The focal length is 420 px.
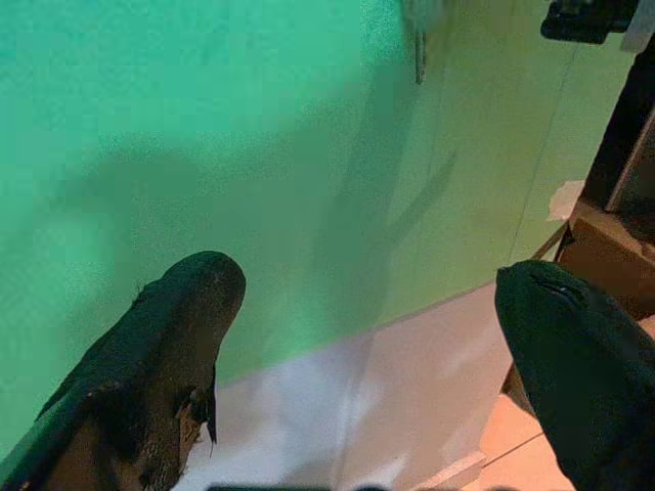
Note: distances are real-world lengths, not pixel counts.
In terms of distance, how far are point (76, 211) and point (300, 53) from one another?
0.473ft

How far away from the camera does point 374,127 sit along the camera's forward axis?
10.63 inches

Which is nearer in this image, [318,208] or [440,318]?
[318,208]

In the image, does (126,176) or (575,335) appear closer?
(575,335)

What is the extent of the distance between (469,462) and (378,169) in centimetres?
68.3

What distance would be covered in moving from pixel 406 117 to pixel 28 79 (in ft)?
0.68

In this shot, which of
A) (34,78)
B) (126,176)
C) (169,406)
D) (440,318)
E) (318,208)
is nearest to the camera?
(169,406)

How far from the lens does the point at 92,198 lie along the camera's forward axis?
21.6 centimetres

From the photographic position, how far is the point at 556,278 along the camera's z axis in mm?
82

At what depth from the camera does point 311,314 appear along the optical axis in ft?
1.12

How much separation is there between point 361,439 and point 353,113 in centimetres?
41.7

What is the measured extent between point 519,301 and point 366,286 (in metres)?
0.27

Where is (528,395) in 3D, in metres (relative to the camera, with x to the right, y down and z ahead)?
(0.040, 0.031, 0.084)

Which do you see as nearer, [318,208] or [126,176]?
[126,176]

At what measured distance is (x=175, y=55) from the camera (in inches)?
7.83

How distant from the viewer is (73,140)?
0.20 meters

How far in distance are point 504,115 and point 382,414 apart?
0.37 metres

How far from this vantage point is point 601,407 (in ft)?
0.21

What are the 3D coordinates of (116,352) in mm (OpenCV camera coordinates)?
(-32, 16, 62)

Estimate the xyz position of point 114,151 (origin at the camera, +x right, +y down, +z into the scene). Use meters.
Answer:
(-0.109, -0.047, 0.208)

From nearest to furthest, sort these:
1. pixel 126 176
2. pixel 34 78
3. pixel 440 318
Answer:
1. pixel 34 78
2. pixel 126 176
3. pixel 440 318

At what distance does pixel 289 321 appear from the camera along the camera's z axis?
33.5cm

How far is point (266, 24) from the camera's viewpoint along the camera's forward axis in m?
0.21
